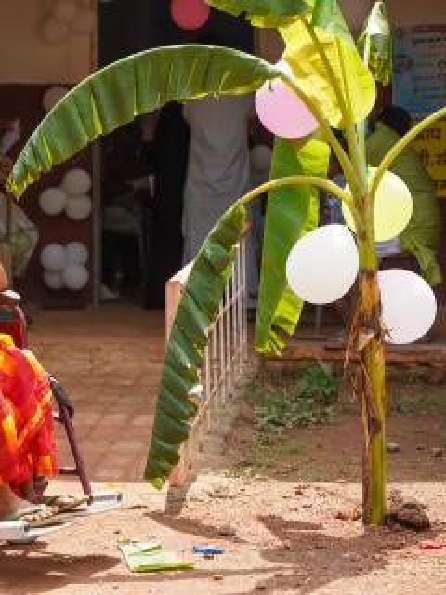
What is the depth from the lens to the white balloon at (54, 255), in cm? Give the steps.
Edges: (52, 242), (52, 270)
Physical span across the line of sight ≈ 21.0 cm
Span in pixels = 270 - 242 = 28 px
Focal length ≈ 1600 px
Depth = focal length × physical span / span in pixels = 1600 × 21.0 / 28 = 1200.0 cm
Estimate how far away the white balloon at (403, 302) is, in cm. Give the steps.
Edges: (405, 269), (405, 344)
Physical span across the line of sight ≈ 28.2 cm
Span in pixels = 344 - 269 = 75 px
Depth = focal length × physical span / span in pixels = 1600 × 28.2 / 75 = 601.6 cm
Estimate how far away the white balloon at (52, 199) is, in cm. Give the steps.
Edges: (38, 199), (67, 199)
Physical span across the line of sight ≈ 21.9 cm
Span in pixels = 67 - 38 = 29 px
Depth = focal length × physical span / span in pixels = 1600 × 21.9 / 29 = 1208.3 cm
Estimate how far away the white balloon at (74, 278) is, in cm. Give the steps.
Edges: (75, 263), (75, 291)
Physical span across the line of sight ≈ 20.9 cm
Span in pixels = 291 - 263 = 28 px
Depth = focal length × physical span / span in pixels = 1600 × 20.9 / 28 = 1194.3 cm
